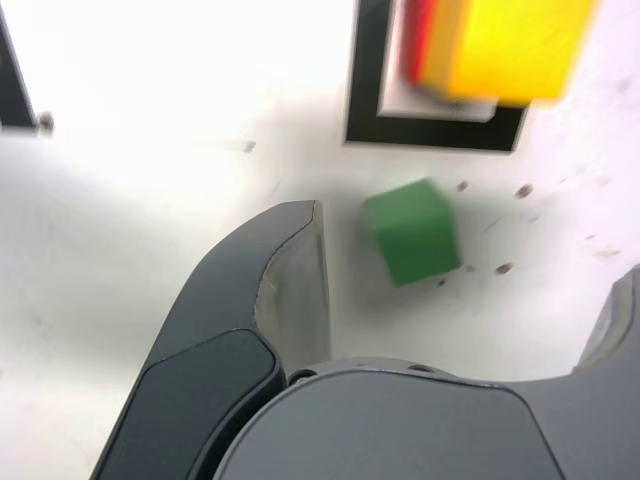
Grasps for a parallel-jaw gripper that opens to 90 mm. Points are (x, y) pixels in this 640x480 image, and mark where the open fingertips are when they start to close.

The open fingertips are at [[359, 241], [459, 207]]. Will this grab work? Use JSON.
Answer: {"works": true}

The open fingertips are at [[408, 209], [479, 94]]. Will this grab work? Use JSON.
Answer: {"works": false, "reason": "finger_hits_object"}

